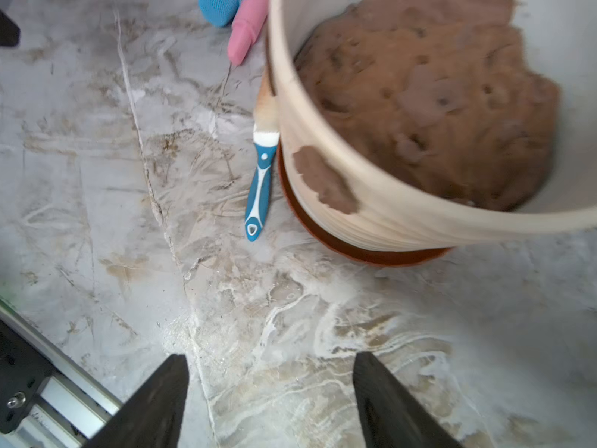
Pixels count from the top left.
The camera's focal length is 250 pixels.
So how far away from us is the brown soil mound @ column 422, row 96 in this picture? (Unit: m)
0.179 meters
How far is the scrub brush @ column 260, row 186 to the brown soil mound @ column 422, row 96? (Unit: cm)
16.3 centimeters
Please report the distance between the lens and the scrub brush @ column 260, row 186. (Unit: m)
0.273 meters
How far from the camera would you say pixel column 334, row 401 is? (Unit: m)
0.251 meters
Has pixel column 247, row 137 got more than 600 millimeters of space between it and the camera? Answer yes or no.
No
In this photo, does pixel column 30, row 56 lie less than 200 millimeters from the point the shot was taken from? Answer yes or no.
No
